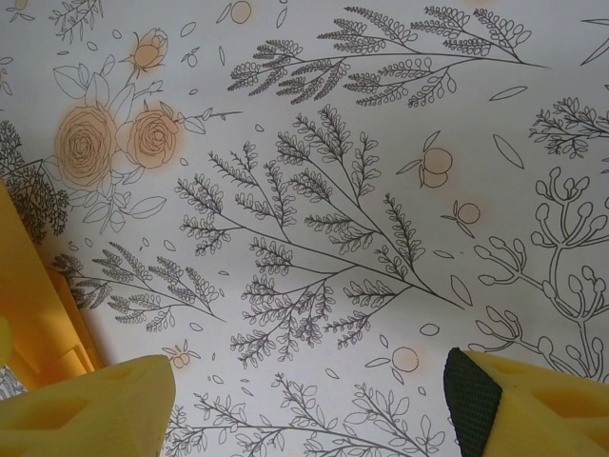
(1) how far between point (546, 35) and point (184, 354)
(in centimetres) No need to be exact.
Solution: 18 cm.
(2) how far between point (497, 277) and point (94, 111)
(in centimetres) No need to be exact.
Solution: 19 cm.
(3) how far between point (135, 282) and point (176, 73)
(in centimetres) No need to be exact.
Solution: 9 cm.
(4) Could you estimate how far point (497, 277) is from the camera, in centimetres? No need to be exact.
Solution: 12 cm.
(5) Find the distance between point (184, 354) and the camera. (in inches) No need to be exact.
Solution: 6 in.
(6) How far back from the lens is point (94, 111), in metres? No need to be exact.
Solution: 0.18 m.
